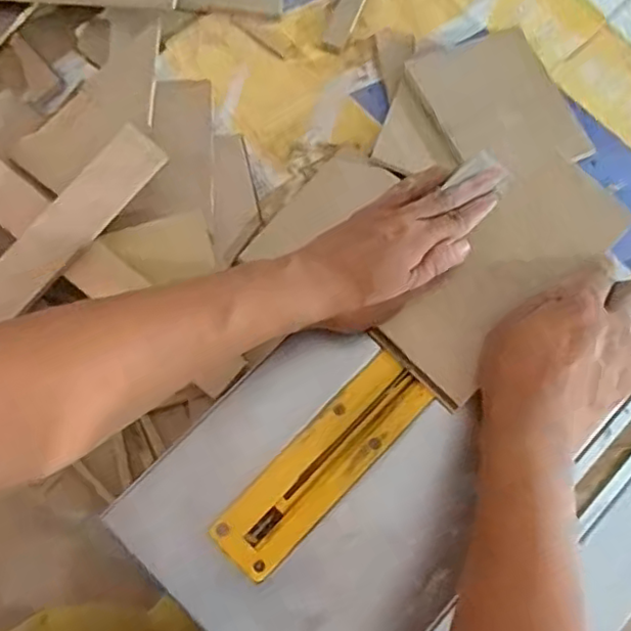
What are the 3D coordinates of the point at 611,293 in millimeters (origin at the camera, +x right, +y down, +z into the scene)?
(198, -13, 425)

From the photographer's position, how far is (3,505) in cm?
62.7

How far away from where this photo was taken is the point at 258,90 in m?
0.83

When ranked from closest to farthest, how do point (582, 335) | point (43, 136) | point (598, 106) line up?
1. point (582, 335)
2. point (43, 136)
3. point (598, 106)

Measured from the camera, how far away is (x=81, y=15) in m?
0.83

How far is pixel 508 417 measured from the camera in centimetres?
38.1

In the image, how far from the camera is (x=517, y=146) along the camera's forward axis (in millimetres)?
799

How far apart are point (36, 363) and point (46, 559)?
16.61 inches

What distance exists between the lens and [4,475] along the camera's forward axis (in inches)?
12.01

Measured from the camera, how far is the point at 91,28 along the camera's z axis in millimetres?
821

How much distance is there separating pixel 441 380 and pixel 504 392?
0.06 metres

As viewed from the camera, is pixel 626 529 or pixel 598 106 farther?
pixel 598 106

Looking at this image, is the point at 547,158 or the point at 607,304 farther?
the point at 547,158

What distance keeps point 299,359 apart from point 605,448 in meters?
0.23

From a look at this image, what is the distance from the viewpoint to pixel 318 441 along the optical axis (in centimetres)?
42.4

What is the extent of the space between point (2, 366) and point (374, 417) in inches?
9.44

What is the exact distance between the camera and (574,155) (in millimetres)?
810

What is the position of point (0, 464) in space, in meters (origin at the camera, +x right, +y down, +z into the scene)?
(-0.156, 0.074, 0.301)

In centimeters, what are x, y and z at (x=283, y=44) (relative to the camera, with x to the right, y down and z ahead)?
(-4.2, -34.7, 85.4)

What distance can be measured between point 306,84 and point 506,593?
70.0cm

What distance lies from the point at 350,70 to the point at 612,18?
355 millimetres

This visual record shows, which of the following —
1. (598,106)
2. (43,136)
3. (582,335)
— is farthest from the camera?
(598,106)
